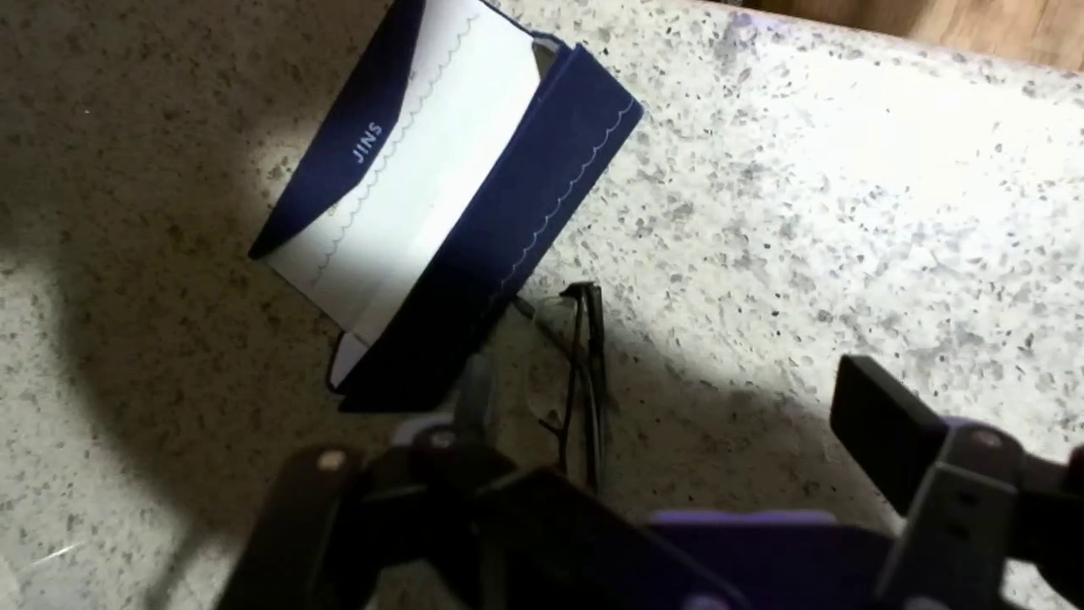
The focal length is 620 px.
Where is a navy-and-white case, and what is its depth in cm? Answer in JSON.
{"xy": [469, 232], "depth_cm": 22.8}
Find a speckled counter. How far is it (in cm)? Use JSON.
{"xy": [762, 213], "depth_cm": 24.7}
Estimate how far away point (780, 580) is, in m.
0.083
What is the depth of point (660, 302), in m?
0.260
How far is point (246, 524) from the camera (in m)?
0.326
